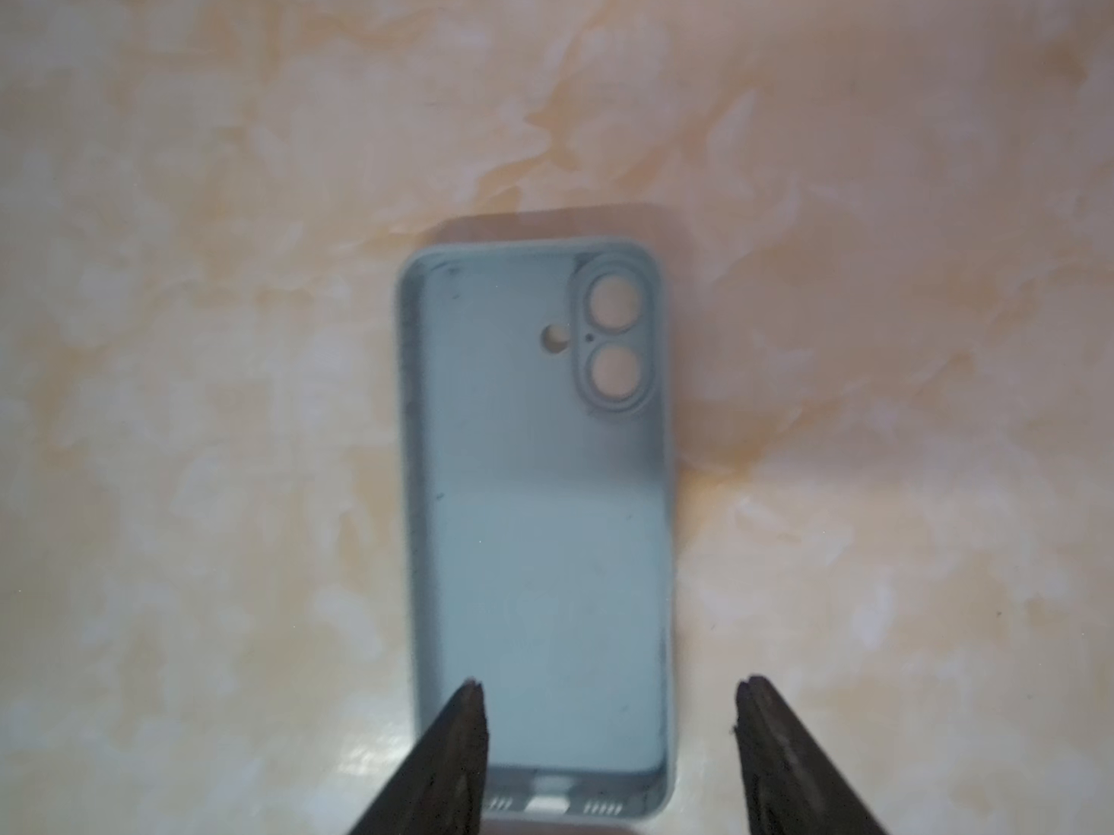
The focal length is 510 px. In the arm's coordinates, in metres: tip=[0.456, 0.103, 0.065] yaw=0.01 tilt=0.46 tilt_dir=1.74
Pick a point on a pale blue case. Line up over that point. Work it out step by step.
Pale blue case: pixel (537, 465)
Going straight down, the gripper lands at: (630, 612)
Error right in the image ≈ -0.026 m
Error up in the image ≈ 0.039 m
Image right, in the arm's axes = (cos(yaw), sin(yaw)) = (cos(0.01), sin(0.01)) = (1.000, 0.010)
Image up, in the arm's axes = (-sin(yaw), cos(yaw)) = (-0.010, 1.000)
Move = error right · image right + error up · image up = -0.026 · (1.000, 0.010) + 0.039 · (-0.010, 1.000) = (-0.026, 0.039) m
Target = tip + move = (0.456, 0.103) + (-0.026, 0.039) = (0.430, 0.142) m
Length of the move = √((-0.026)² + 0.039²) = 0.047 m
Lined up to begin with (within 0.02 m)? 0.047 ≥ 0.02, so no
